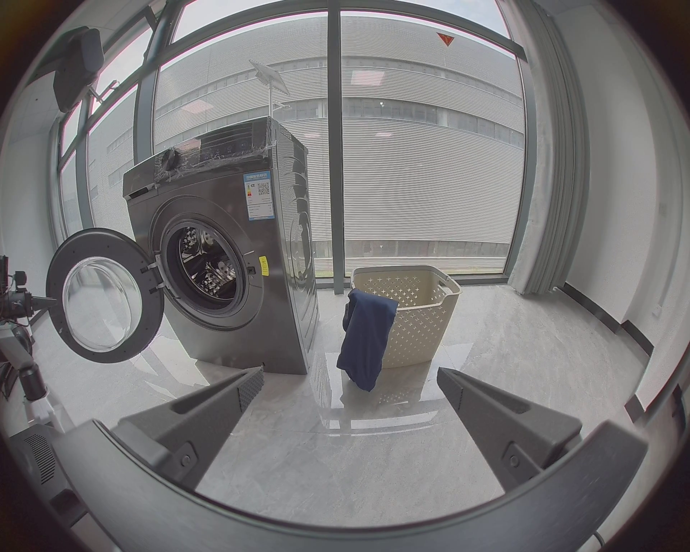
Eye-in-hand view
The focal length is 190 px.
From the lens, the spot at pixel (452, 287) is about 63 cm away.
The spot at pixel (423, 358) appears at a camera distance of 69 cm.
The actual distance between the spot at pixel (440, 157) and the spot at pixel (452, 287) is close to 91 cm.
Seen from the camera, the spot at pixel (277, 407) lies at a depth of 55 cm.
The photo places the spot at pixel (295, 169) at a depth of 52 cm.
Relative to the camera, the spot at pixel (313, 236) sits at a depth of 119 cm.
Straight-line distance, the spot at pixel (277, 407) to the spot at pixel (313, 236): 96 cm.
Relative to the camera, the spot at pixel (440, 157) sits at a depth of 101 cm.
